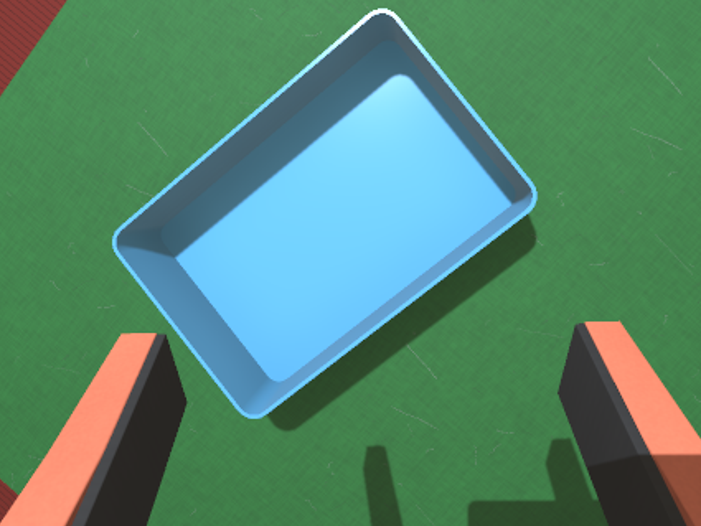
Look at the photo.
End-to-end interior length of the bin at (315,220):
19.9 centimetres
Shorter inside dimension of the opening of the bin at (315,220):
12.9 centimetres
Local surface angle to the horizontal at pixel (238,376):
90 degrees
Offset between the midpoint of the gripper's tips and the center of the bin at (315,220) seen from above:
5.2 centimetres
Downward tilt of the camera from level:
79 degrees
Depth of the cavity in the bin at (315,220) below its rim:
5.1 centimetres
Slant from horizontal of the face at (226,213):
0 degrees
